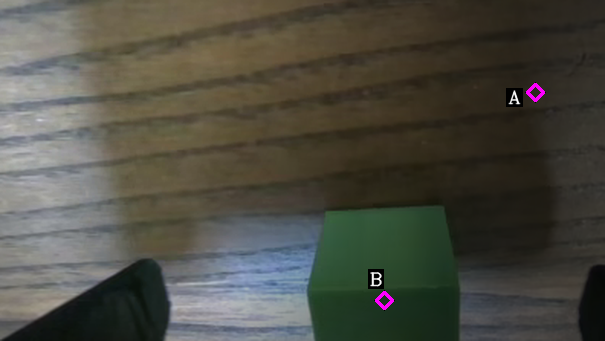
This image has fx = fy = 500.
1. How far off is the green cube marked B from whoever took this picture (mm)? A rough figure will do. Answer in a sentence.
The z-distance from the camera to the green cube marked B is 86 millimeters.
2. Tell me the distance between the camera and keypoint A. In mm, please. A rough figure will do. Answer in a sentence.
Measured from the camera, keypoint A is 95 millimeters away.
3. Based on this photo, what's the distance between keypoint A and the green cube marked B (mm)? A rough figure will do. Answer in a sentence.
The distance of keypoint A from the green cube marked B is about 51 millimeters.
